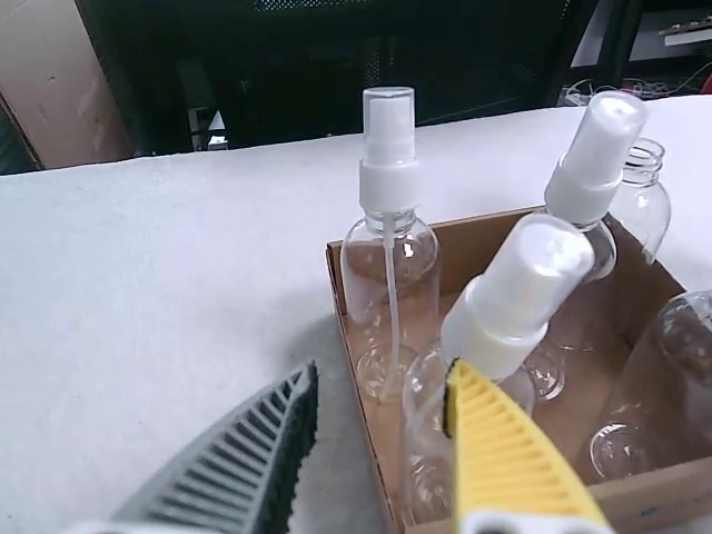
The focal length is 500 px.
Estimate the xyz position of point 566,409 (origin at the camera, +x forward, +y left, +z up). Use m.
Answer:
(0.252, -0.105, -0.071)

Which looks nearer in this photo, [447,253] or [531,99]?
[447,253]

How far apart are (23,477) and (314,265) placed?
0.655ft

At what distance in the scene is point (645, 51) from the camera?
7.315 ft

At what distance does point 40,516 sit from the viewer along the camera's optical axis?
0.752 feet

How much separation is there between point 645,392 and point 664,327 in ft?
0.11

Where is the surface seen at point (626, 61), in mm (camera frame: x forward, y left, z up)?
(2202, -1178, 905)

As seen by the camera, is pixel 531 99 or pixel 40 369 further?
pixel 531 99

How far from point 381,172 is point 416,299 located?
62 mm

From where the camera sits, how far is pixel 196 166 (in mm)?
463

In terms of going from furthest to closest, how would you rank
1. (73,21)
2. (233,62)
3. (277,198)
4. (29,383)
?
(73,21)
(233,62)
(277,198)
(29,383)

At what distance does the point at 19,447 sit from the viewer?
256 millimetres

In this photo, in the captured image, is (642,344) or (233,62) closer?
(642,344)

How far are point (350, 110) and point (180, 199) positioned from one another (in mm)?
291

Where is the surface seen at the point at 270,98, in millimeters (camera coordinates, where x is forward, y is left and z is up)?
(638, 111, 216)

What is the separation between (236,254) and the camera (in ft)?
1.20

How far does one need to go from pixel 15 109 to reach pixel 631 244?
1135mm

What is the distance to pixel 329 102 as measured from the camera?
0.63 metres

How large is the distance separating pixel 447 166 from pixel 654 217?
0.23 meters

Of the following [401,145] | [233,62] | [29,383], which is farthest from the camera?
[233,62]

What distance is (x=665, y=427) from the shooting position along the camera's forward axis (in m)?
0.19

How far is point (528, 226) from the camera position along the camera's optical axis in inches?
4.68

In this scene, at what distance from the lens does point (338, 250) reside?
276mm
